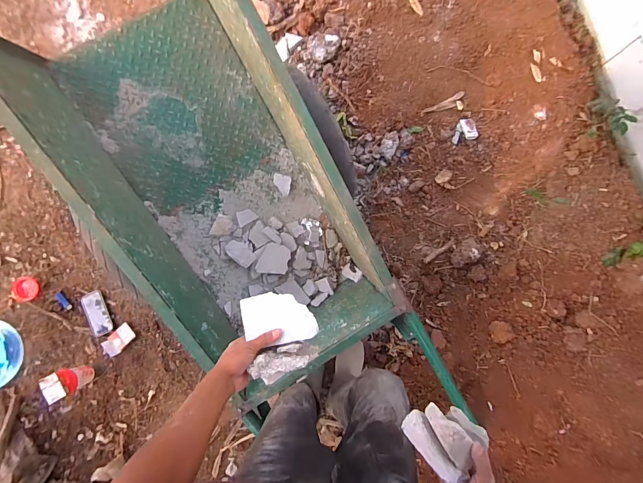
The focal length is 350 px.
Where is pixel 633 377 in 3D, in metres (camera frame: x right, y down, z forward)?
(0.979, 0.425, 1.073)

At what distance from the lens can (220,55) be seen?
3.465 ft

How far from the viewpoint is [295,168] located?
1169mm

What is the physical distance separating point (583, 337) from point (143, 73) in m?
1.568

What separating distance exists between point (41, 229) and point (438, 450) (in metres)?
1.594

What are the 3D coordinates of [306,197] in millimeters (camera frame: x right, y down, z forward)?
(-49, -149, 1197)

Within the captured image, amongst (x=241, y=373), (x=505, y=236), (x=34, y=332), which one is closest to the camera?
(x=241, y=373)

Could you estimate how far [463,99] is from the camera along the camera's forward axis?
125.5 centimetres

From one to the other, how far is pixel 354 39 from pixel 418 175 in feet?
1.871

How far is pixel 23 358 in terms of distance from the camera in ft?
4.592

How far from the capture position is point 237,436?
4.310 ft

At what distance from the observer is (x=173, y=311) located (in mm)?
863

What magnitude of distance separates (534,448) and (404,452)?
2.585 ft

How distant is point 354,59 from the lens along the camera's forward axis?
133.7cm

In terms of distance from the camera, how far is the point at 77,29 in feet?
4.771

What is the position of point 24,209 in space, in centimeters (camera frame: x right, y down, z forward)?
(-116.7, -12.5, 141.2)

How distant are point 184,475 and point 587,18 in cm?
184.4

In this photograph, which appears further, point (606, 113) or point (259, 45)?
point (606, 113)

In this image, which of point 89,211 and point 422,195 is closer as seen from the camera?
point 89,211

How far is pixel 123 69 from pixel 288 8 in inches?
28.58

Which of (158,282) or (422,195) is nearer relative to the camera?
(158,282)

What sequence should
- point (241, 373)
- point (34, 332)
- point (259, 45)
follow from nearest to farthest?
point (241, 373) < point (259, 45) < point (34, 332)

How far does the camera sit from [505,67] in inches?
48.54
